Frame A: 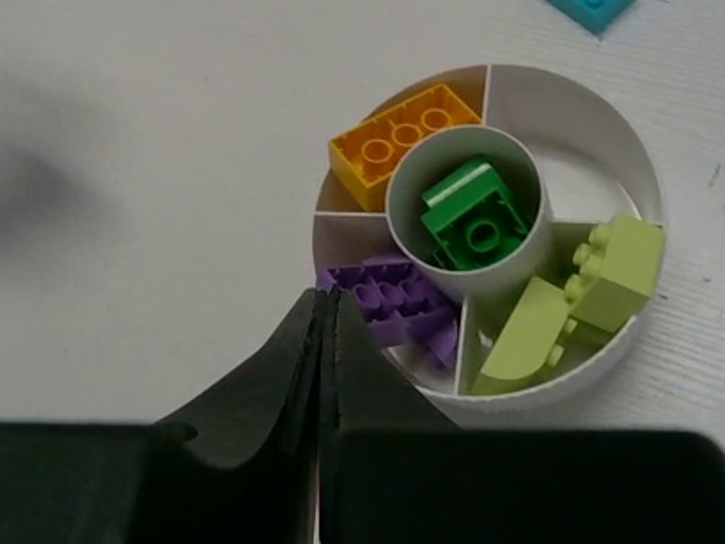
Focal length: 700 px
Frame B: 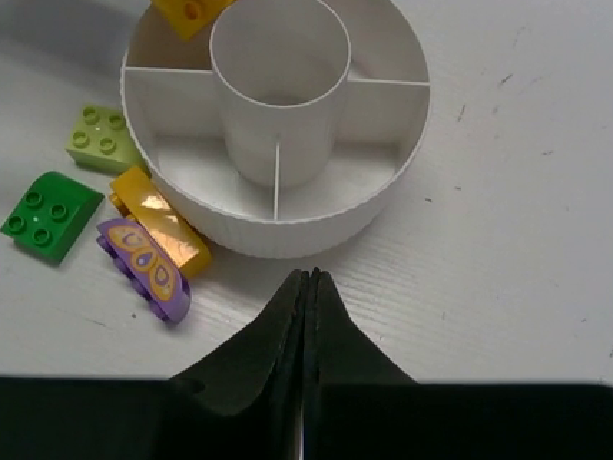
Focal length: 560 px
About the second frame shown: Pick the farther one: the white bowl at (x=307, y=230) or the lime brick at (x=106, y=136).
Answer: lime brick
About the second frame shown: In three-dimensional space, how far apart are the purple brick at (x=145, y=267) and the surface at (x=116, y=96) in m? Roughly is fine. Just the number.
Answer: 0.13
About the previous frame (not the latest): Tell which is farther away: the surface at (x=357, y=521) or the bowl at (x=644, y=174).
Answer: bowl at (x=644, y=174)
